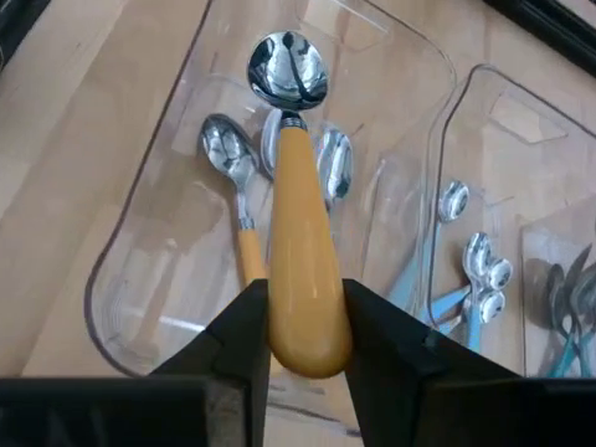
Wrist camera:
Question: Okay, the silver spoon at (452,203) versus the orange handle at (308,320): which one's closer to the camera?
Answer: orange handle

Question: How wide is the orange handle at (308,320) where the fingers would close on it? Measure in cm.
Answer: 1.6

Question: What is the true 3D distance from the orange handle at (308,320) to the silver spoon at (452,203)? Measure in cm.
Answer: 32.2

